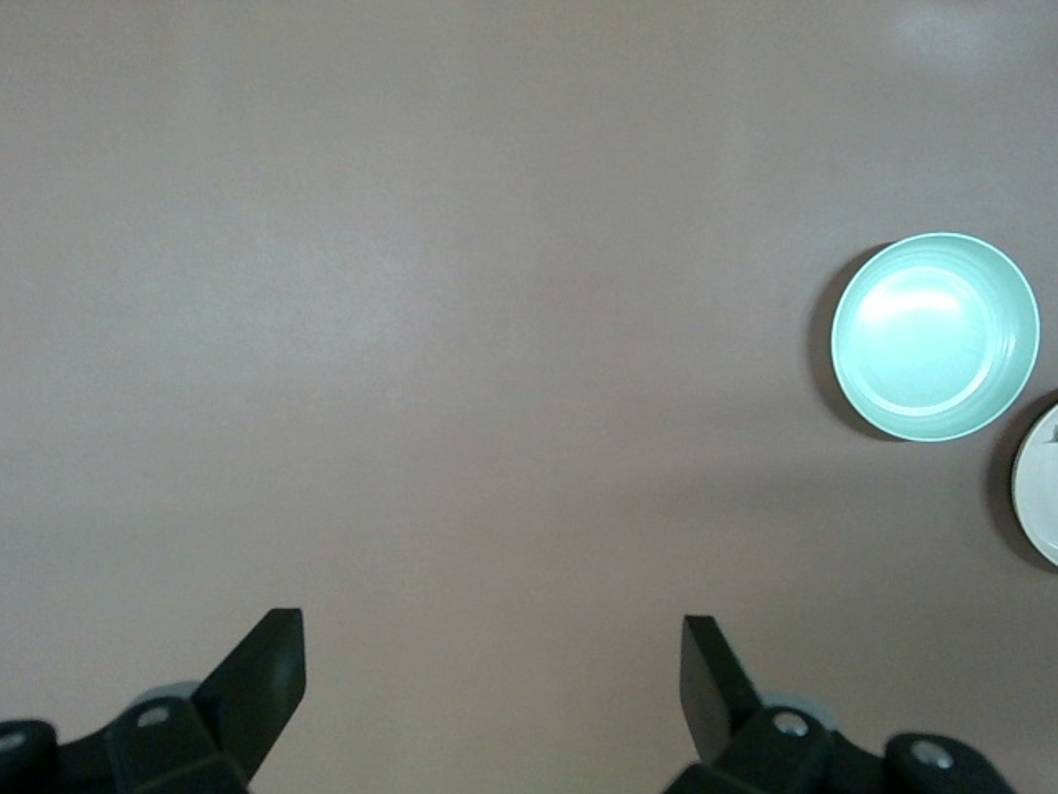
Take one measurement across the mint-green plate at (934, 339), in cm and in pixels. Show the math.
Physical span ≈ 19.9 cm
Edges: (935, 234), (935, 440)
Apparent span = 440 - 234 = 206 px
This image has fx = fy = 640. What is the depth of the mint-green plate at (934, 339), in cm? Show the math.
Depth = focal length · physical span / apparent span = 640 · 19.9 / 206 = 61.8 cm
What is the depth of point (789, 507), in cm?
64.9
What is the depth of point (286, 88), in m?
0.61
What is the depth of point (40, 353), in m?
0.64
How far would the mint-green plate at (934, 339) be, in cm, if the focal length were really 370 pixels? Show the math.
Depth = focal length · physical span / apparent span = 370 · 19.9 / 206 = 35.7 cm
